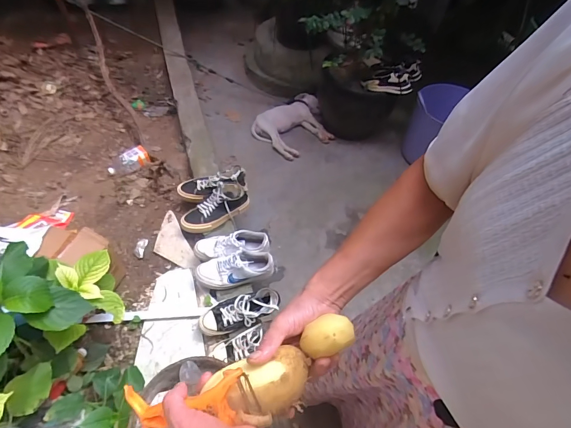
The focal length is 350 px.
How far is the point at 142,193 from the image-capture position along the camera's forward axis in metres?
1.476

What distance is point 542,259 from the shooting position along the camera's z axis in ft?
0.741

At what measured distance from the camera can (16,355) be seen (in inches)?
36.62

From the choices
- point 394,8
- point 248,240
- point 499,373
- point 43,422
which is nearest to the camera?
point 499,373

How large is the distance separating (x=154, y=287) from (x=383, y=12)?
4.879 ft

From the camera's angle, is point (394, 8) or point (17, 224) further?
point (394, 8)

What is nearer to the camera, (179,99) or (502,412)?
(502,412)

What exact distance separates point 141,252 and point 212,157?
498mm

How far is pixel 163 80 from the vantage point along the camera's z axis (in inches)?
74.08

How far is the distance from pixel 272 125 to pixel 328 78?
14.98 inches

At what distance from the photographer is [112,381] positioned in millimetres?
947

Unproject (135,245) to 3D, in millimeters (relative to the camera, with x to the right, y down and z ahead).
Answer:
(-580, 121, 1334)

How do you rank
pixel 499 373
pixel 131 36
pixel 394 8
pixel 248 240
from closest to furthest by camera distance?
pixel 499 373 < pixel 248 240 < pixel 394 8 < pixel 131 36

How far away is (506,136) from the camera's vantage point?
0.875 ft

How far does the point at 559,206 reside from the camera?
219 millimetres

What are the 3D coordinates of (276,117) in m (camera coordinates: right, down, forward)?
(-0.049, -0.532, 1.915)

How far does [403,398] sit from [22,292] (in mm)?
764

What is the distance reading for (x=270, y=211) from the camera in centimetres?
161.4

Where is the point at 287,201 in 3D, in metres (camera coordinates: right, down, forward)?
(0.012, -0.060, 1.666)

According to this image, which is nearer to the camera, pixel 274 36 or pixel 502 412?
pixel 502 412

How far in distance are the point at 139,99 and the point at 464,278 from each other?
1854 millimetres

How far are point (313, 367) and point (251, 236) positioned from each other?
862mm

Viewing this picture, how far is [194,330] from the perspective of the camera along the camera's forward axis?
1137mm
